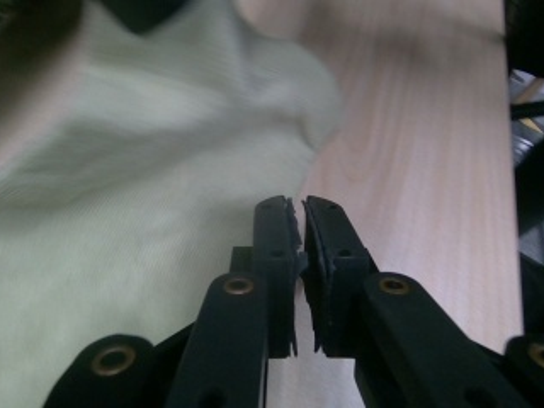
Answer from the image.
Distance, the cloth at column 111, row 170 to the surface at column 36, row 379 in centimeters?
About 5.2 centimetres, straight-line.
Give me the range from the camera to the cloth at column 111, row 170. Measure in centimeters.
Close to 9.7 centimetres.
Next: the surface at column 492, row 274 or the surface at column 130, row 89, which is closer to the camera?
Going with the surface at column 130, row 89.
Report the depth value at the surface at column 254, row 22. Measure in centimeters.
Its depth is about 15.2 centimetres.
